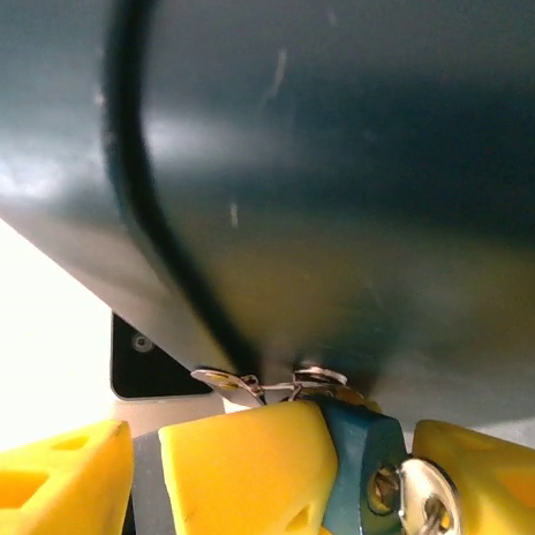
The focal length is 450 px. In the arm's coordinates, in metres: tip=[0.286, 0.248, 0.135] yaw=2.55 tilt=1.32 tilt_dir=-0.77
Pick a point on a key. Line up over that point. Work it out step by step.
Key: at (351, 451)
Where the gripper would land: (271, 442)
Error right in the image ≈ 0.013 m
Error up in the image ≈ 0.005 m
Image right, in the arm's axes = (cos(yaw), sin(yaw)) = (cos(2.55), sin(2.55)) = (-0.830, 0.558)
Image up, in the arm's axes = (-sin(yaw), cos(yaw)) = (-0.558, -0.830)
Move = error right × image right + error up × image up = 0.013 × (-0.830, 0.558) + 0.005 × (-0.558, -0.830) = (-0.014, 0.003) m
Target = tip + move = (0.286, 0.248) + (-0.014, 0.003) = (0.272, 0.251) m
Length of the move = √((-0.014)² + 0.003²) = 0.014 m
Lined up before moving (within 0.02 m)? 0.014 < 0.02, so yes
